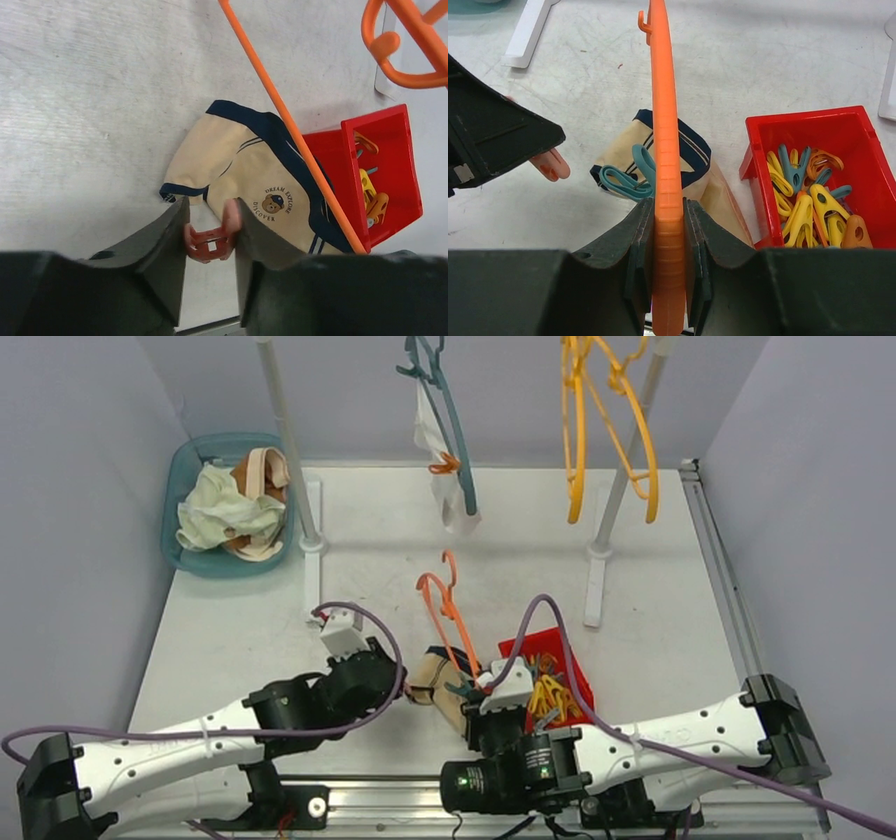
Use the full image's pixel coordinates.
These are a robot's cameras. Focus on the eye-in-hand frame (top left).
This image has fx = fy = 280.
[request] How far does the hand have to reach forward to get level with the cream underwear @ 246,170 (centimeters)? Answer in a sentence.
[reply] The fingertips would draw level with the cream underwear @ 246,170 after a forward move of 8.4 cm.
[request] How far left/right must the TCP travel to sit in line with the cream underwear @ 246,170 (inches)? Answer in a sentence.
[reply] The left-right offset of the cream underwear @ 246,170 with respect to the end effector is 1.0 in right.
